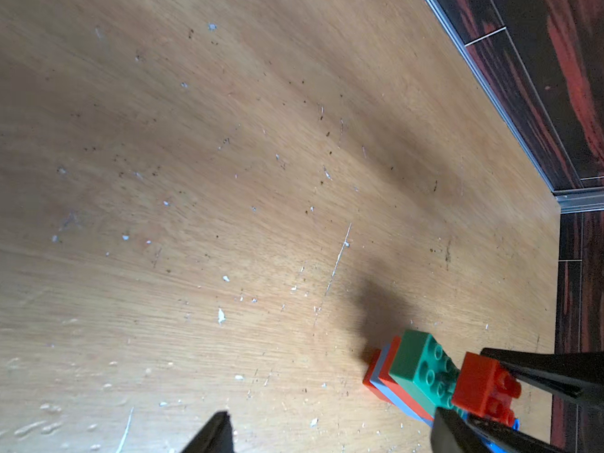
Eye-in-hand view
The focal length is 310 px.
Measured from the camera, the red block at [486, 389] is eighteen centimetres away.
The side of the gripper that the green brick at [425, 372] is on is the right.
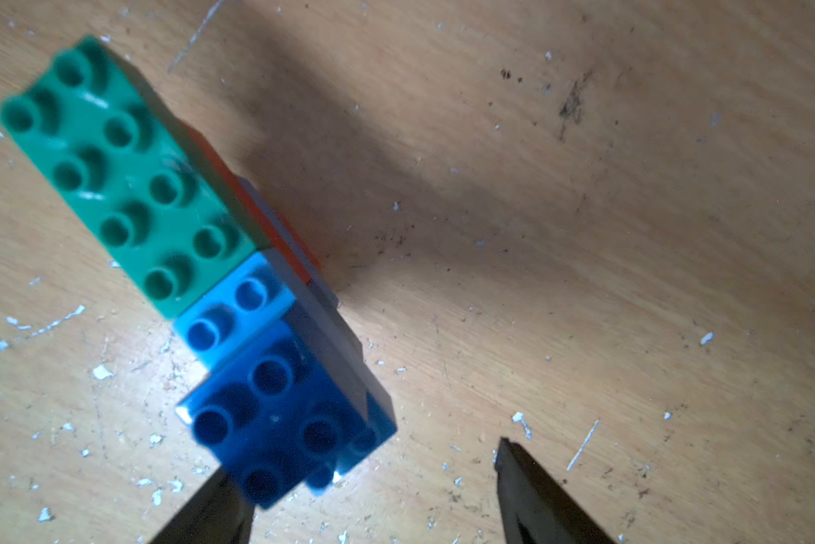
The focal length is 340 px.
Measured from the camera, the green toy block at [91, 125] is seven centimetres away.
The side of the gripper that the green toy block at [91, 125] is on is the left.
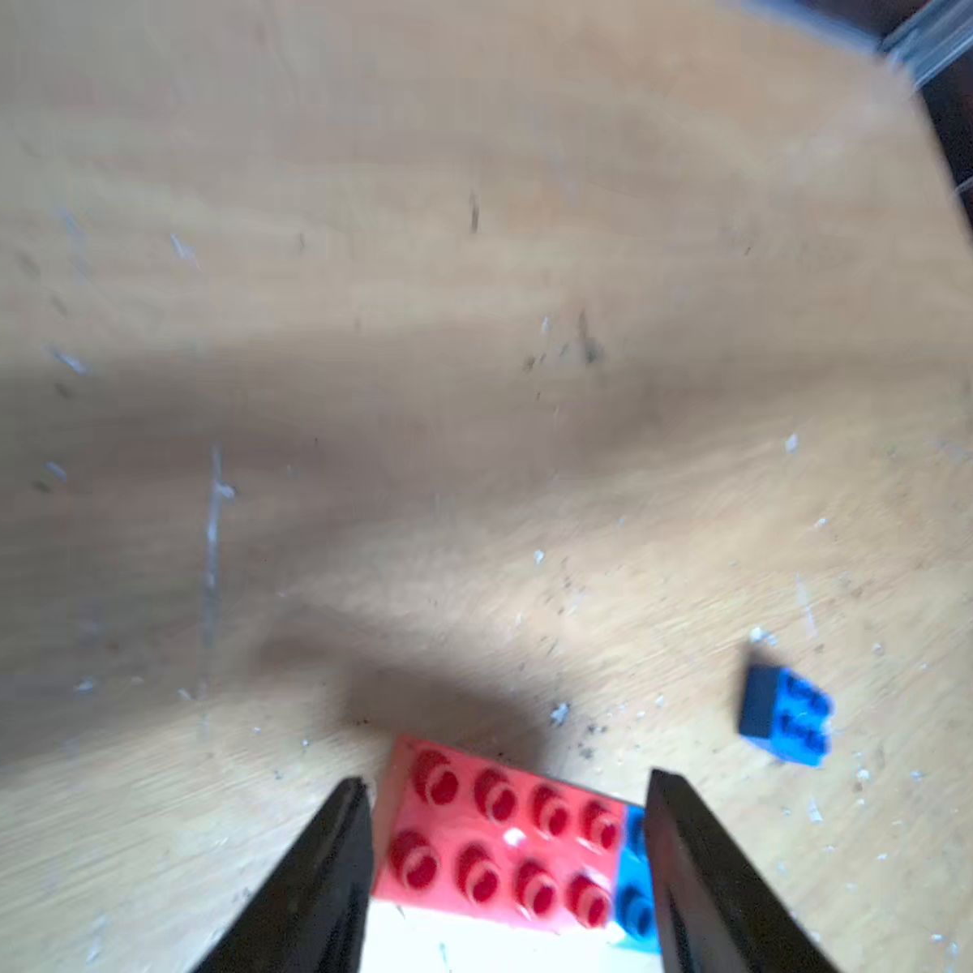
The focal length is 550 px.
Measured from the camera, the dark blue square brick at [786, 711] is twenty-four centimetres away.
The side of the gripper that the dark blue square brick at [786, 711] is on is the right.
